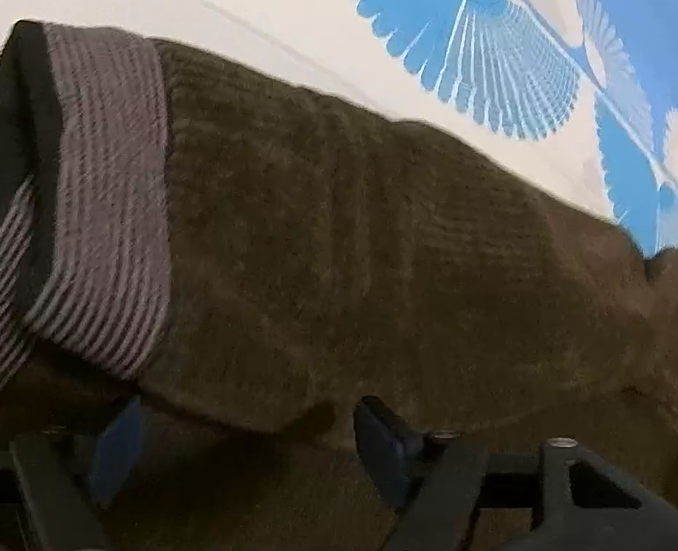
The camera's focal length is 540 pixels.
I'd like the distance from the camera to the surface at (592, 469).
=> 8.6 cm
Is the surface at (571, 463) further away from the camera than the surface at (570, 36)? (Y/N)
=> N
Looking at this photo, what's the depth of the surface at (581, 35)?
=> 45.2 cm
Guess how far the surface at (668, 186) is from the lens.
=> 51.3 cm
